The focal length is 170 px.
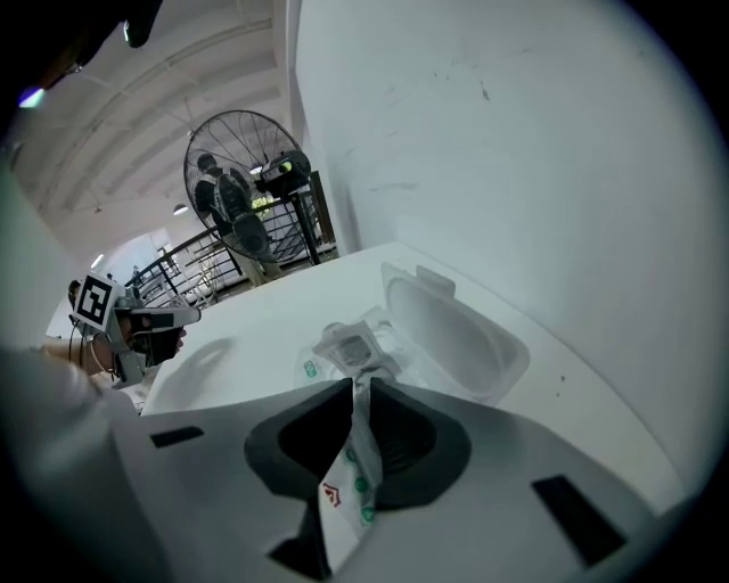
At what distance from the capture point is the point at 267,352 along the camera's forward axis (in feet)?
0.68

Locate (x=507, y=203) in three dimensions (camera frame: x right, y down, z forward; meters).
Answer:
(0.160, -0.103, 0.148)

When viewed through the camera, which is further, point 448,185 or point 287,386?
point 448,185

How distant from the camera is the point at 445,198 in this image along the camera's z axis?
0.768ft

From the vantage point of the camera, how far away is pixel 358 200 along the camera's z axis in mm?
619

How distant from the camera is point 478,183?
171 mm

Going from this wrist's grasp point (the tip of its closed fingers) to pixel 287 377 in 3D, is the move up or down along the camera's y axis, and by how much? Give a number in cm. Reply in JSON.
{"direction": "down", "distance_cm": 3.9}

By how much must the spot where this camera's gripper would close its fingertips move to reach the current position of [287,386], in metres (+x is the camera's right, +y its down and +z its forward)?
(-0.075, 0.044, 0.054)

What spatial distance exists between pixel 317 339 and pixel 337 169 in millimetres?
832

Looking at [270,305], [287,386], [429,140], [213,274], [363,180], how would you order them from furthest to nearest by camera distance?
[213,274]
[363,180]
[270,305]
[429,140]
[287,386]

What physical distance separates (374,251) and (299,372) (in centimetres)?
31.8

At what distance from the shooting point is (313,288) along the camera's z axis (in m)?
0.32

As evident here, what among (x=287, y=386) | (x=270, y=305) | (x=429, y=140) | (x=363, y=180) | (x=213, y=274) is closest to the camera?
(x=287, y=386)

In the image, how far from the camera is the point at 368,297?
25.9 centimetres

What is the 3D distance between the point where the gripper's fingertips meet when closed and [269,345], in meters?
0.17

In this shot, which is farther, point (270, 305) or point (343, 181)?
point (343, 181)

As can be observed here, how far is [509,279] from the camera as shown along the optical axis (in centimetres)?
18.1

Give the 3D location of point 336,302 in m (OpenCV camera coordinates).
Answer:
(-0.045, 0.012, 0.266)

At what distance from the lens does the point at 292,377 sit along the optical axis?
0.17 m

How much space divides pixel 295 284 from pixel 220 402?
9.90 inches

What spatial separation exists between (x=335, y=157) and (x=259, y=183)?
1.205 ft

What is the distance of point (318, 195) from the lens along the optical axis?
7.952 feet

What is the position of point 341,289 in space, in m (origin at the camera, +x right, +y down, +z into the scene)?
(-0.042, -0.008, 0.293)

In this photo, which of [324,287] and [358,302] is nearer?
[358,302]

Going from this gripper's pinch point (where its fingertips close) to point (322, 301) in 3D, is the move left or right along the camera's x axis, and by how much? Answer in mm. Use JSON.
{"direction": "left", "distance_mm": 62}

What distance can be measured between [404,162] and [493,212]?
211mm

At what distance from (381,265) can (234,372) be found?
0.984 ft
